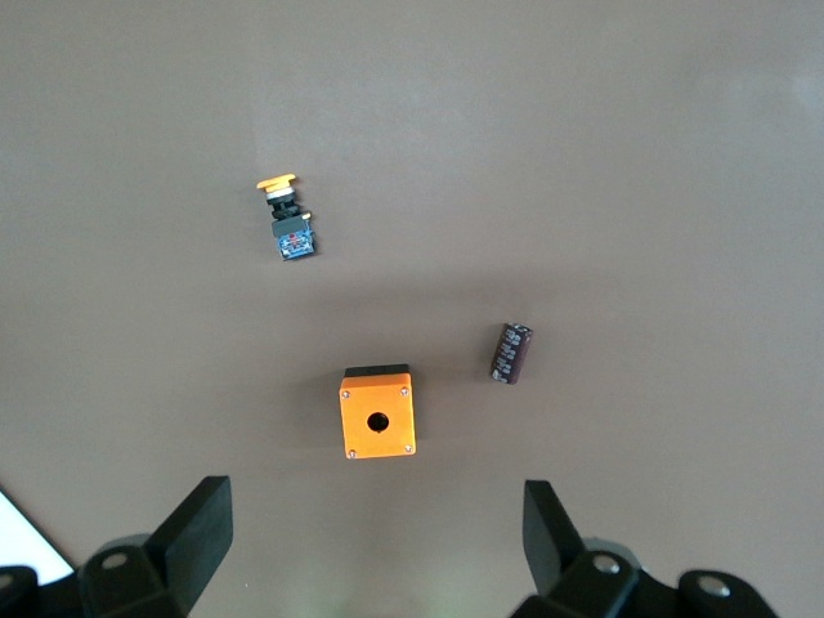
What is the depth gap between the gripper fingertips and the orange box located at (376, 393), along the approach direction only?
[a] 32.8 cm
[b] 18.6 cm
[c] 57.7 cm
a
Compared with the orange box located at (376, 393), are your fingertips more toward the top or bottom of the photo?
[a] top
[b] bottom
b
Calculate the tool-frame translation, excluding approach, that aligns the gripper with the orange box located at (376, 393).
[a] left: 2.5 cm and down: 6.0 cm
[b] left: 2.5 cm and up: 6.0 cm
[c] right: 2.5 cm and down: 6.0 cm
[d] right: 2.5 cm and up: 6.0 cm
a
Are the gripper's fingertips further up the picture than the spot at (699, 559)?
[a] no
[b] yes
b
